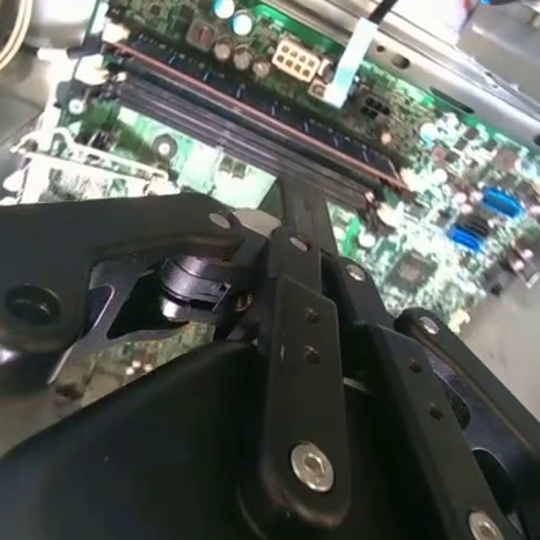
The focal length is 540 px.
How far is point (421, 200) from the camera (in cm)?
27.4
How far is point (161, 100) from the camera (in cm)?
24.1
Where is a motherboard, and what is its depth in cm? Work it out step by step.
Location: (459, 206)
Edges: (79, 66), (537, 274)
Size in the image = √((537 − 79)² + (274 − 66)²) = 503 px
True size ≈ 24.4 cm
Depth = focal length × true size / size in the image = 540 × 24.4 / 503 = 26.2 cm
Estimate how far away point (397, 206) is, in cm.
25.8
